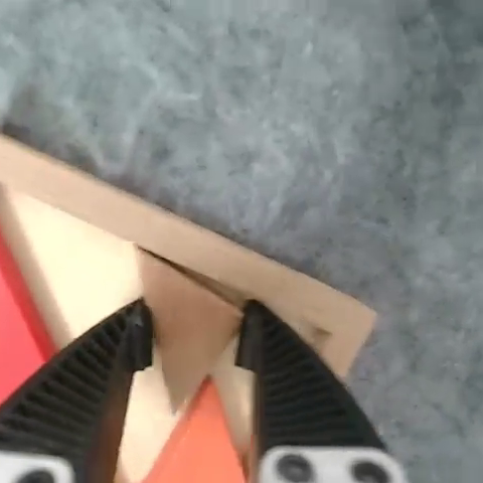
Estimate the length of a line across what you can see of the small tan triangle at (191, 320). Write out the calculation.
Physical size ≈ 2.3 cm
Opposite edges: (155, 330), (239, 309)
Size in the image = √((239 − 155)² + (330 − 309)²) = 87 px
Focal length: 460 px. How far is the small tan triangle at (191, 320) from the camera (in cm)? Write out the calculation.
Distance = focal length × physical size ÷ size in the image = 460 × 2.3 ÷ 87 = 12.2 cm
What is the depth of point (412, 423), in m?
0.140
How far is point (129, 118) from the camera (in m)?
0.113
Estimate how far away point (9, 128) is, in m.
0.112
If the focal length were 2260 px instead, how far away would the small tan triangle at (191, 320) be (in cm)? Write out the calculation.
Distance = focal length × physical size ÷ size in the image = 2260 × 2.3 ÷ 87 = 59.7 cm
